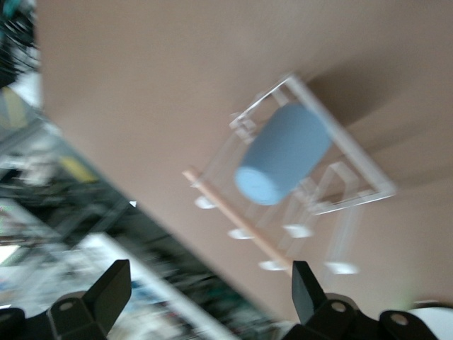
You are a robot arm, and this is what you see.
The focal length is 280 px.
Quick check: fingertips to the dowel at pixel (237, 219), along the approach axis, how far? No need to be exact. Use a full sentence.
In the gripper's forward direction, the gap from the tips to the dowel at pixel (237, 219) measures 15 cm.
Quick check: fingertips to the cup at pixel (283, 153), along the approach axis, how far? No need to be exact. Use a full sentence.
In the gripper's forward direction, the gap from the tips to the cup at pixel (283, 153) measures 11 cm.
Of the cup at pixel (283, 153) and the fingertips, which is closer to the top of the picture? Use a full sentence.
The cup at pixel (283, 153) is nearer the top of the picture than the fingertips.
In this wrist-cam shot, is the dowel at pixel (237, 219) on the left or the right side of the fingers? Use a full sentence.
To line up with the dowel at pixel (237, 219), the gripper must shift right.
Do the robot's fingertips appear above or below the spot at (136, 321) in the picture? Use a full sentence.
In the picture, the robot's fingertips are above the spot at (136, 321).
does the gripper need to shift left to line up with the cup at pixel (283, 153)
nope
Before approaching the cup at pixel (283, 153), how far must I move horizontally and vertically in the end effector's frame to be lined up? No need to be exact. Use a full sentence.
To center the cup at pixel (283, 153) on the tool axis, the gripper moves 6 cm right and 7 cm up.
